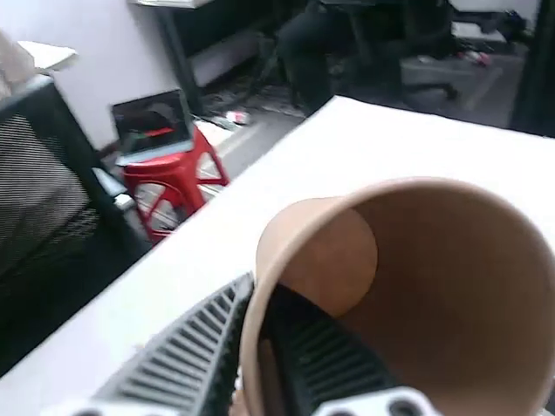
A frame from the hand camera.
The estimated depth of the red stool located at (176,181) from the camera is 1046mm.
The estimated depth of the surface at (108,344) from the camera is 423mm.
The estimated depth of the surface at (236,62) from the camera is 2288mm.
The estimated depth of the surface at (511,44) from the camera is 1980mm.
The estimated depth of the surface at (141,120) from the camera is 1108mm.
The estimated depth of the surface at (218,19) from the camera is 2040mm.
